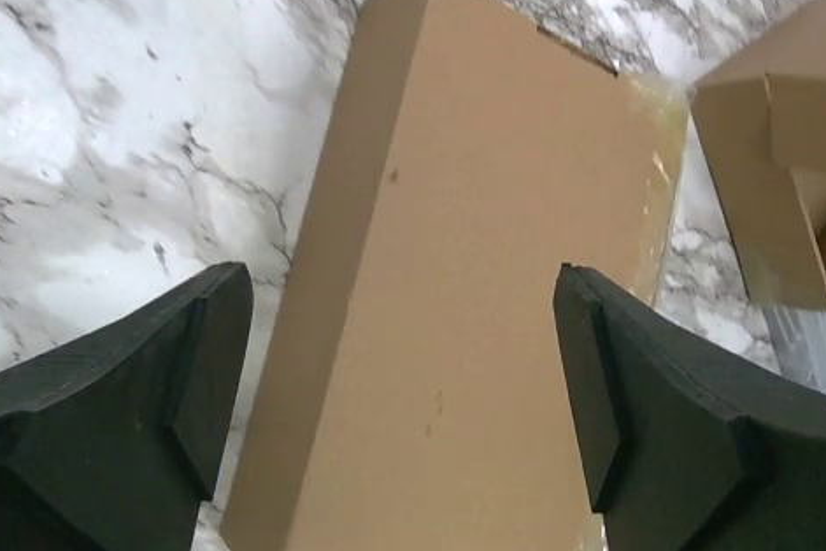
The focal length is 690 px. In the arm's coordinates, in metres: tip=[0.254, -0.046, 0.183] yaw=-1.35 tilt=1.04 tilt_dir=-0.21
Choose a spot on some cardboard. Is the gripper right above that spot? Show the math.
Cardboard: at (411, 465)
Going straight down, the gripper lands at: (184, 248)
Offset right in the image ~ 0.076 m
Offset up in the image ~ -0.091 m
Image right, in the arm's axes = (cos(yaw), sin(yaw)) = (cos(-1.35), sin(-1.35)) = (0.219, -0.976)
Image up, in the arm's axes = (-sin(yaw), cos(yaw)) = (0.976, 0.219)
Move = offset right * image right + offset up * image up = 0.076 * (0.219, -0.976) + (-0.091) * (0.976, 0.219) = (-0.072, -0.094) m
Goal = tip + move = (0.254, -0.046) + (-0.072, -0.094) = (0.182, -0.140) m
Length of the move = sqrt((-0.072)**2 + (-0.094)**2) = 0.118 m
Lined up (within 0.02 m)? 0.118 >= 0.02, so no
